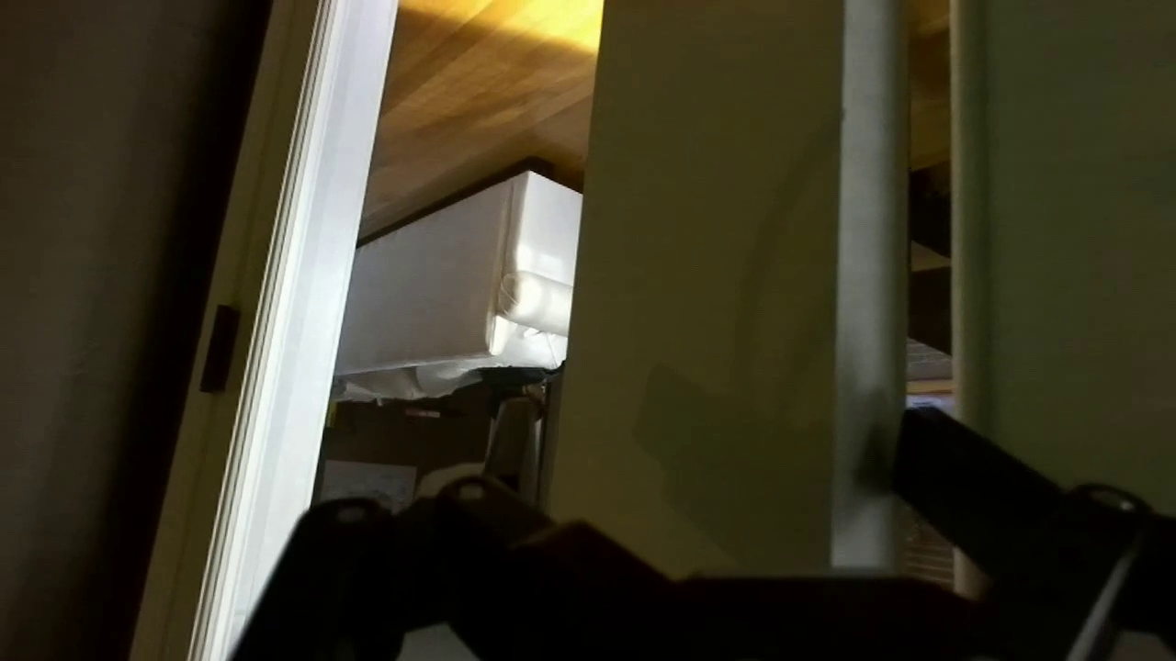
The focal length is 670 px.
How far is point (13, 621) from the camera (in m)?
0.786
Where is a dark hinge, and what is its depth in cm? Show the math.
Position in the image: (221, 349)
Endpoints: (211, 392), (230, 307)
Size in pixels = sqrt((230 - 211)**2 + (392 - 307)**2) = 87 px
Actual size ~ 10.6 cm
Depth = focal length * actual size / size in pixels = 670 * 10.6 / 87 = 81.6 cm
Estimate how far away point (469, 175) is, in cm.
333.5
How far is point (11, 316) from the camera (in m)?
0.855
